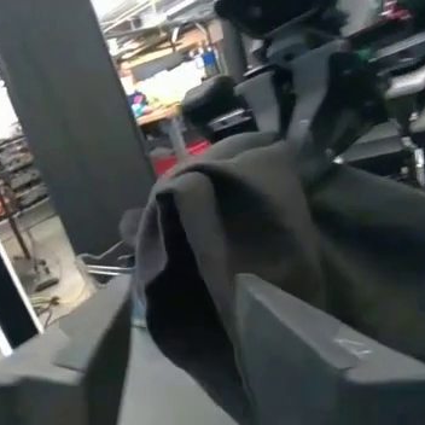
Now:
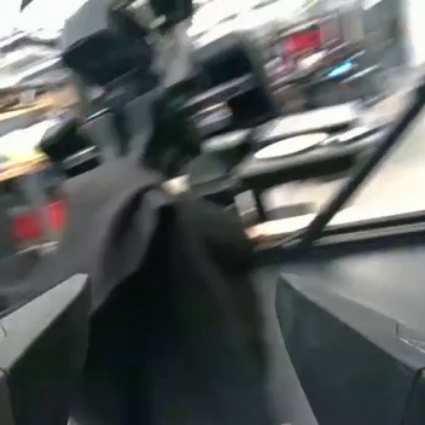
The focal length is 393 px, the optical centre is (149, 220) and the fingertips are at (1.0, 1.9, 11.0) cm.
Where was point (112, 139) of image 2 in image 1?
[273, 102]
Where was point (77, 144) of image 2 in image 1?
[227, 106]
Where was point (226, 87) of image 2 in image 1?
out of view
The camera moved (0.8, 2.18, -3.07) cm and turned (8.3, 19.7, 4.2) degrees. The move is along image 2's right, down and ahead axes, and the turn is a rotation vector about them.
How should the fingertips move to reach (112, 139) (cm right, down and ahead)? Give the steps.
Match in image 1: (273, 102)
Lens distortion: small
Corrected for the turn = (273, 102) rotated by (-8.3, -19.7, -4.2) degrees = (126, 163)
Disparity in y = 163 - 139 = 24 px
Pixels from centre = 163 - 220 = -57 px
Depth = (focal length * move down - pixels from centre * move ahead) / disparity = (393 * 2.18 - (-57) * (-3.07)) / 24 = (856.74 - 174.99) / 24 = 681.75 / 24 = 28.4 cm
Right of the camera = (x - centre x) * depth / focal length = (112 - 149) * 28.4 / 393 = -2.7 cm
Down from the camera = (y - centre y) * depth / focal length = (139 - 220) * 28.4 / 393 = -5.9 cm
From the fingertips = (right, down, depth) - fingertips = (-2.7, -5.9, 28.4) - (1.0, 1.9, 11.0) = (-3.7, -7.8, 17.4) cm
Between the fingers? no
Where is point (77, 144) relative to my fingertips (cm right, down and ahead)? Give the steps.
Match in image 1: (227, 106)
Lens distortion: small
Corrected for the turn = (227, 106) rotated by (-8.3, -19.7, -4.2) degrees = (84, 166)
Disparity in y = 166 - 144 = 22 px
Pixels from centre = 166 - 220 = -54 px
Depth = (focal length * move down - pixels from centre * move ahead) / disparity = (393 * 2.18 - (-54) * (-3.07)) / 22 = (856.74 - 165.78) / 22 = 690.96 / 22 = 31.4 cm
Right of the camera = (x - centre x) * depth / focal length = (77 - 149) * 31.4 / 393 = -5.8 cm
Down from the camera = (y - centre y) * depth / focal length = (144 - 220) * 31.4 / 393 = -6.1 cm
From the fingertips = (right, down, depth) - fingertips = (-5.8, -6.1, 31.4) - (1.0, 1.9, 11.0) = (-6.8, -8.0, 20.4) cm
Between the fingers? no
